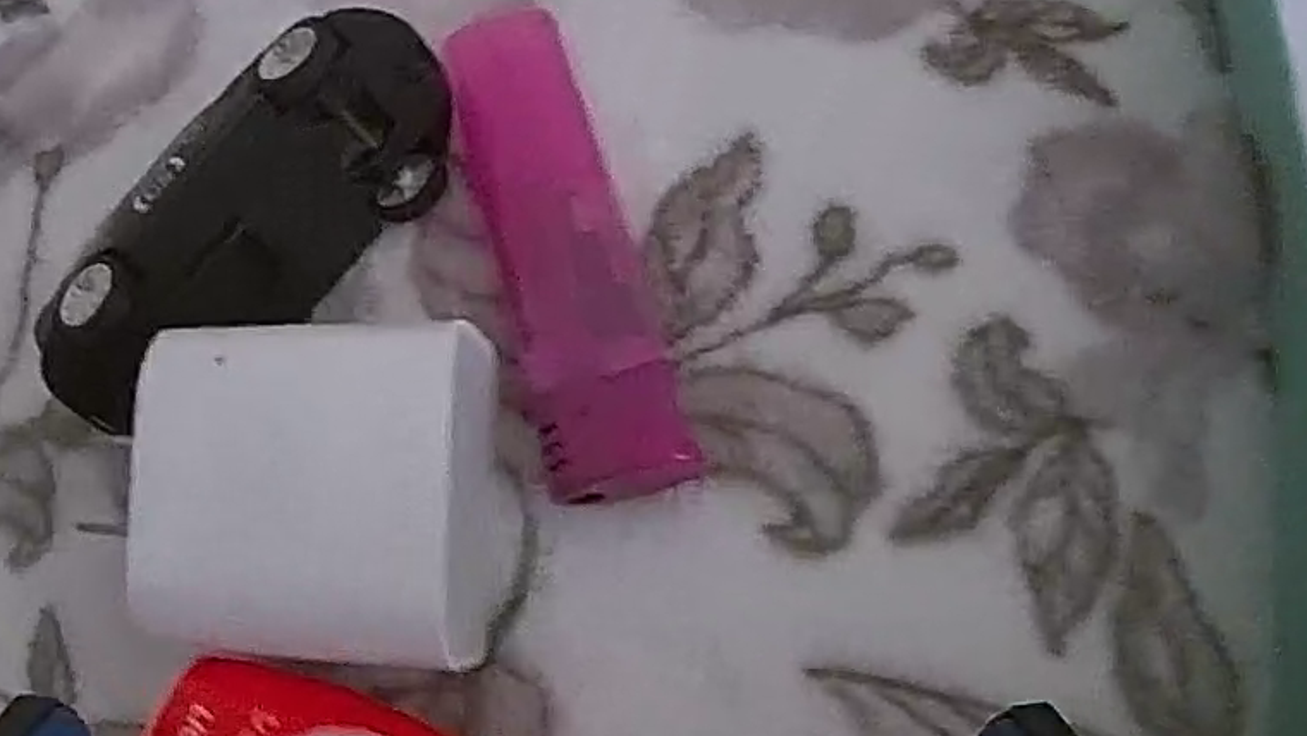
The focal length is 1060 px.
Suppose two copies of the black toy car slid sideways at the same speed in opposite directions. Which way, right or left, is the one that exits the photo first going?
[a] right
[b] left
[b]
With the gripper at the image centre, which of its sides is less likely to bump the white charger, right or left?
[a] left
[b] right
[b]
Turning the camera which way, right or left, would succeed in moving the white charger toward the centre of the frame?
[a] left
[b] right
[a]
Which half, bottom or top, does the teal tray at pixel (1288, 217) occupy after the frame is given a three-quarter turn clockwise?
[a] top
[b] bottom
[a]
